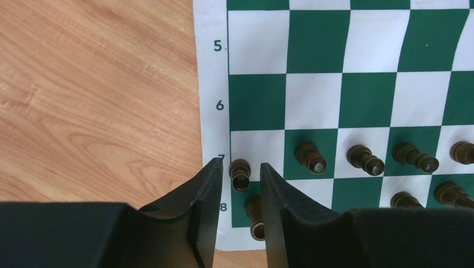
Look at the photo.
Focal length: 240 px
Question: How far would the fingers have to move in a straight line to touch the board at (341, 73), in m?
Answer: That's about 0.089 m.

